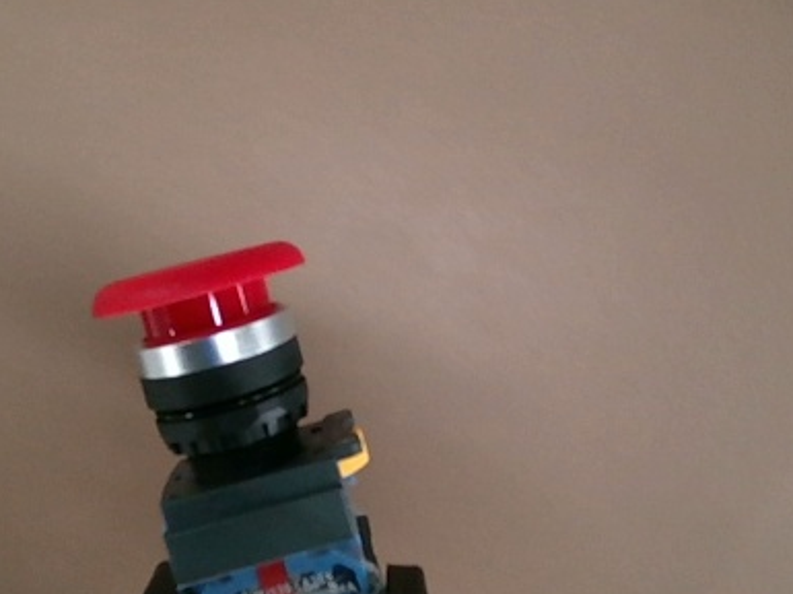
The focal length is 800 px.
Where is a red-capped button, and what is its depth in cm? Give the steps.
Location: (202, 298)
Opposite edges: (193, 263), (210, 333)
Size in the image = √((210 - 193)² + (333 - 263)²) = 72 px
Physical size ≈ 1.3 cm
Distance = focal length × physical size / size in the image = 800 × 1.3 / 72 = 14.4 cm
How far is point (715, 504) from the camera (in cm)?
39.2
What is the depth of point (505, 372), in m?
0.382
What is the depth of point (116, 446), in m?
0.377
